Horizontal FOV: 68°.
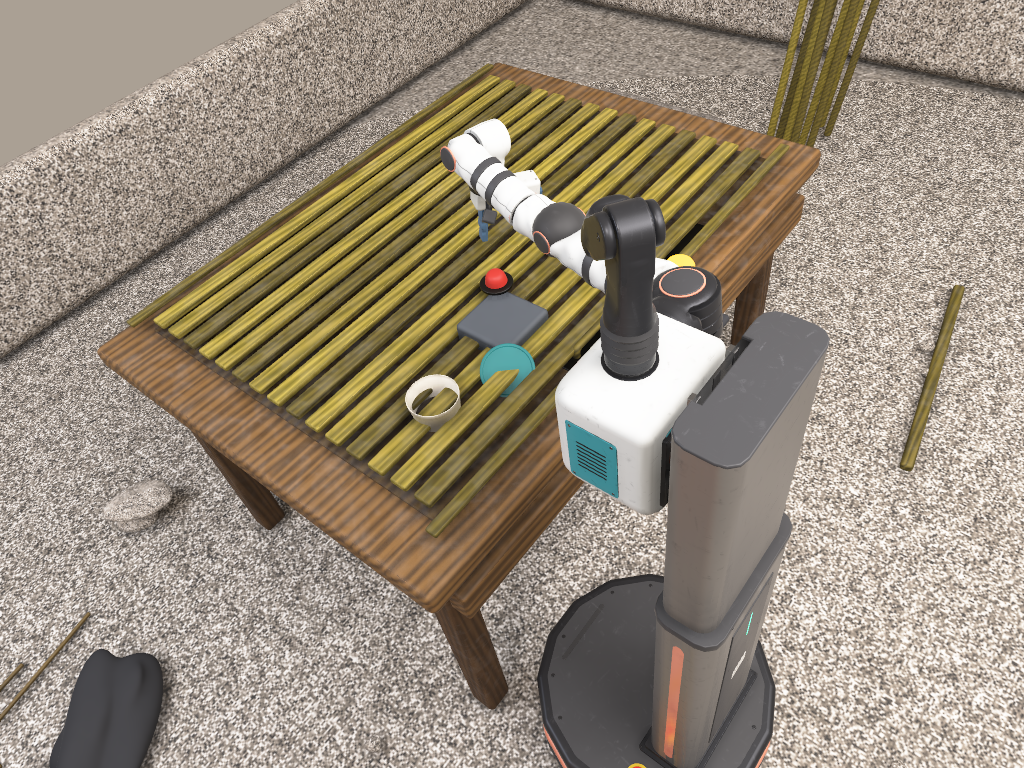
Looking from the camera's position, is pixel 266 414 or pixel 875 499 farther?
pixel 875 499

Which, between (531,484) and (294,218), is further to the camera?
(294,218)

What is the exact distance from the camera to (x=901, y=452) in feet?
7.18

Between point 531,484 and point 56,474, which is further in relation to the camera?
point 56,474

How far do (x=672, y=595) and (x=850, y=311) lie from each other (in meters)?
1.88

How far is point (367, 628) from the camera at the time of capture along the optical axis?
204.0 centimetres

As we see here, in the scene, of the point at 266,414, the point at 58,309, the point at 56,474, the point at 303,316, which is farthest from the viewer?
the point at 58,309

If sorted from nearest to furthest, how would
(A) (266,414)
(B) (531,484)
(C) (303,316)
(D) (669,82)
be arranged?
(B) (531,484) < (A) (266,414) < (C) (303,316) < (D) (669,82)

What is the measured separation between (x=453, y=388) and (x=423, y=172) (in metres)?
0.77

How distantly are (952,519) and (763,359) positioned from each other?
61.49 inches

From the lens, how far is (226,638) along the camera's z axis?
6.799ft

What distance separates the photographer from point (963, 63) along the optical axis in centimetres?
326.6

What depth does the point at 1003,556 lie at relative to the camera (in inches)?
76.88

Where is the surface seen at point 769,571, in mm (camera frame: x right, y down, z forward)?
(377, 274, 1119)

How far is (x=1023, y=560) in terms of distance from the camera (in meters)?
1.94

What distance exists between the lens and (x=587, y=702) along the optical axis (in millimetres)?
1612

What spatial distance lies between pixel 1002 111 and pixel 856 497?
2.10 metres

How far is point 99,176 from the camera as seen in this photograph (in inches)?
114.64

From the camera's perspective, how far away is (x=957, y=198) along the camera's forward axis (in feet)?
9.40

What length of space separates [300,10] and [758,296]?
7.889ft

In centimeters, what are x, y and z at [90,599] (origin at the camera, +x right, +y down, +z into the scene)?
(-121.4, 62.1, 220.4)

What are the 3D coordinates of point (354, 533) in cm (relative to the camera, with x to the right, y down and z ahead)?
(-27.2, 25.9, 132.3)

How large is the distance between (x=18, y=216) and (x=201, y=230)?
73.0cm
